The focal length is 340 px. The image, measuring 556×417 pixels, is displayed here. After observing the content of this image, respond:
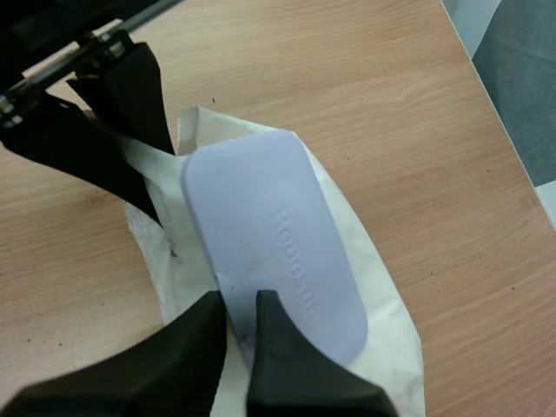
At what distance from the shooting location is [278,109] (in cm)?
25.3

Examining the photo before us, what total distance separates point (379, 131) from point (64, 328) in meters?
0.251

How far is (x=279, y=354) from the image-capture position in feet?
0.228

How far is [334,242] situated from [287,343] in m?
0.078

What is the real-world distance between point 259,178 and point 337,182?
127 millimetres

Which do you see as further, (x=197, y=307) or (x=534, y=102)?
(x=534, y=102)

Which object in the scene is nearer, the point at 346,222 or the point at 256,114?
the point at 346,222

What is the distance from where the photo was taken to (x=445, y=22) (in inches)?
11.94

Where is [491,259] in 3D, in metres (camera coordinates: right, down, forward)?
(0.160, 0.036, 0.253)

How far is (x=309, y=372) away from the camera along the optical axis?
6.1 cm

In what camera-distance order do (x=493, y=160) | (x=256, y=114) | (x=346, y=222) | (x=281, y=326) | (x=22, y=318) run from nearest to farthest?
1. (x=281, y=326)
2. (x=346, y=222)
3. (x=22, y=318)
4. (x=256, y=114)
5. (x=493, y=160)

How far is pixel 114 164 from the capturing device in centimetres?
13.1

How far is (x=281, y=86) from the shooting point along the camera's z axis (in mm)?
258

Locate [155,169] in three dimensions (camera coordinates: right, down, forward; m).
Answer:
(-0.050, -0.017, 0.136)

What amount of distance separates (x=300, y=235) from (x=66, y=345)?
6.12 inches

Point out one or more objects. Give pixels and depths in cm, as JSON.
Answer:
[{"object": "purple lid", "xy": [270, 235], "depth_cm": 13.1}]

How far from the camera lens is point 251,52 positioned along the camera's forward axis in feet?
0.858

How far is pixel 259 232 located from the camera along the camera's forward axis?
0.128 meters
